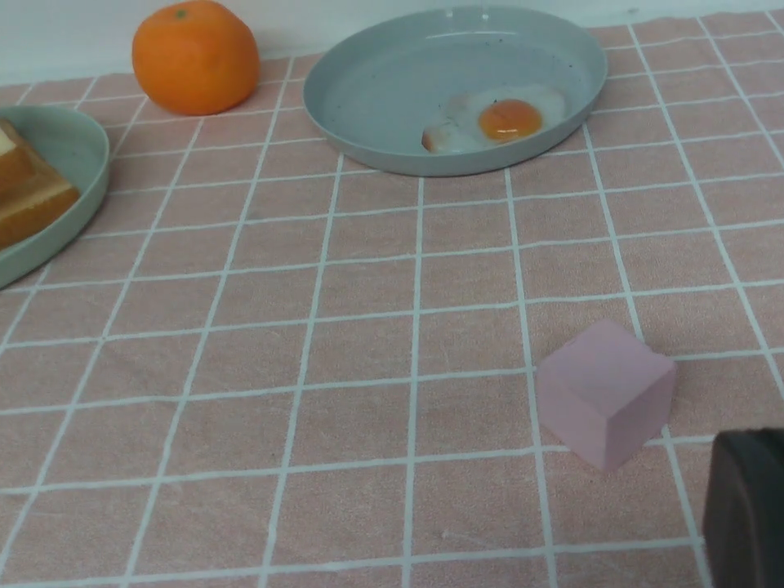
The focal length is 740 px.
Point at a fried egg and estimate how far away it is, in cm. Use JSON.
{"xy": [501, 120], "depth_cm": 42.4}
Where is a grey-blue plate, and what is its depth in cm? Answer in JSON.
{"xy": [387, 90], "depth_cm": 48.5}
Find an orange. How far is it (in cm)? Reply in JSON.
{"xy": [195, 55], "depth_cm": 45.8}
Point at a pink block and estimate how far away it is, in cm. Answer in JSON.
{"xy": [605, 392], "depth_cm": 23.0}
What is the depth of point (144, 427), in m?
0.301
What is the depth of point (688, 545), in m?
0.239
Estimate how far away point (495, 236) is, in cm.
36.7
